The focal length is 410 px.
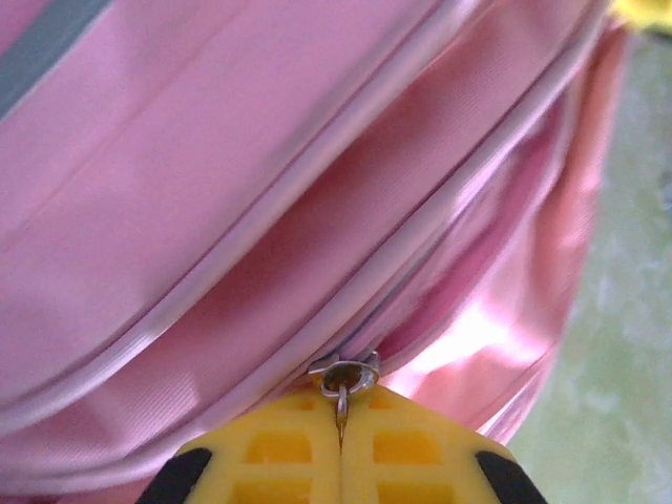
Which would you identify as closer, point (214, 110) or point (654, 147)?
point (214, 110)

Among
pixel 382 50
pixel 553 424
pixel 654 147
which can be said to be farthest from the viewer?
pixel 654 147

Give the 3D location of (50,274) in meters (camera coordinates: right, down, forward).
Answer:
(-0.056, 0.004, 0.080)

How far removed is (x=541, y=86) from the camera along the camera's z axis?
0.08 meters

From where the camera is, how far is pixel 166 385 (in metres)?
0.08

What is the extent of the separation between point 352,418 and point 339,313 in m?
0.02

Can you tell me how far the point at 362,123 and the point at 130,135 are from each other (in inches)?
1.76

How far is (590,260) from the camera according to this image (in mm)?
253

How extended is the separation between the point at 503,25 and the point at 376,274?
0.06m

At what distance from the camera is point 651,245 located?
271mm

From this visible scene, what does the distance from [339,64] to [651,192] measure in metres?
0.29

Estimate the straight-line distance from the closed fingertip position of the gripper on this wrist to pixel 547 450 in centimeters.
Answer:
19.0

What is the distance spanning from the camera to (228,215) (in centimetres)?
7.8

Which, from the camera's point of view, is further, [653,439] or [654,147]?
[654,147]

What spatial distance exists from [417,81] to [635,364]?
263mm

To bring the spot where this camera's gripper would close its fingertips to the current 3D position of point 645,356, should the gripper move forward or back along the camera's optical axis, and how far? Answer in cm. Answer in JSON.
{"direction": "forward", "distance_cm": 16.1}

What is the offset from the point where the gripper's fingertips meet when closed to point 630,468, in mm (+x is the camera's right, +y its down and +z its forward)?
(172, 98, 145)

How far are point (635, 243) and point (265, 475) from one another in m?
0.30

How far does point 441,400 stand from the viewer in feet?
0.35

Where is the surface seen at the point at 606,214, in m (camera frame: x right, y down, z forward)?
(0.173, -0.024, 0.262)

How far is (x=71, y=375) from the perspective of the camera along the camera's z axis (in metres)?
0.08

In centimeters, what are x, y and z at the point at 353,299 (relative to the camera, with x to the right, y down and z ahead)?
(0.3, 0.9, 7.7)

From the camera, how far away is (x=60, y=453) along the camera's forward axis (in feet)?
0.28

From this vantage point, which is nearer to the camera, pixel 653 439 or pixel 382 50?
pixel 382 50

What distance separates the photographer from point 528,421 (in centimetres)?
22.3

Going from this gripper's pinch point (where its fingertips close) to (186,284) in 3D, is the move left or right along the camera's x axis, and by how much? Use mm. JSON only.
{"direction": "left", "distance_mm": 29}

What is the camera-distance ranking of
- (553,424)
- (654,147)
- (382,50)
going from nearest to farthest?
1. (382,50)
2. (553,424)
3. (654,147)
